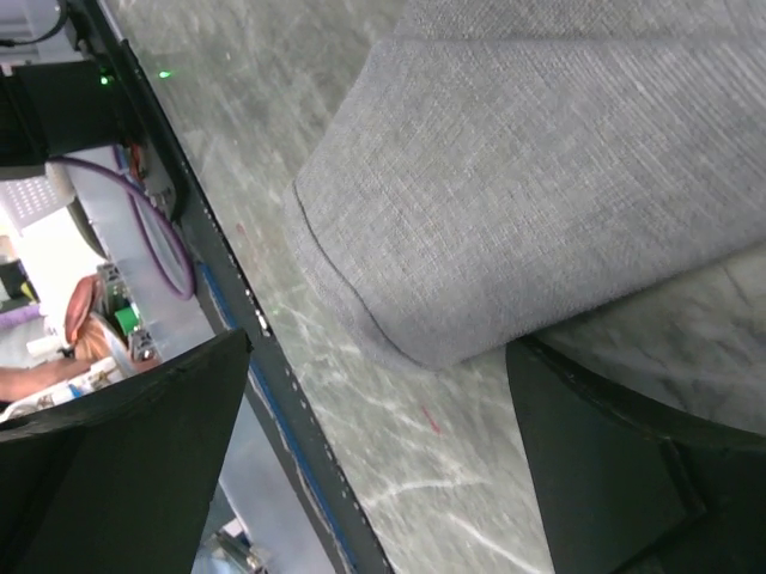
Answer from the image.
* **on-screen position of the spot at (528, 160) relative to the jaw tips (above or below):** above
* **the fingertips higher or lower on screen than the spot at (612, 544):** higher
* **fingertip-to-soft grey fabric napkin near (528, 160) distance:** 7.6 cm
